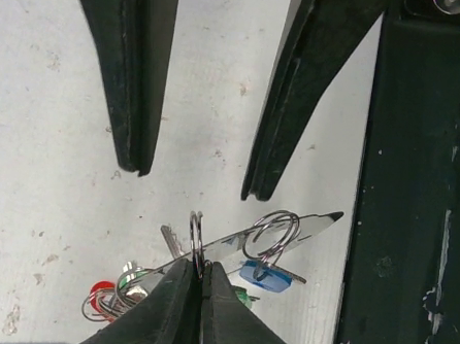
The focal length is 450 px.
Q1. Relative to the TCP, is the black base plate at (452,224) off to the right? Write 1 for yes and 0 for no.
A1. 1

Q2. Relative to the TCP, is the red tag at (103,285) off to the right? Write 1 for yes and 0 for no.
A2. 0

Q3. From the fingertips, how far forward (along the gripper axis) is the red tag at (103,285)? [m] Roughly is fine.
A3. 0.08

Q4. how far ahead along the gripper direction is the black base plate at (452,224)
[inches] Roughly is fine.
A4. 5

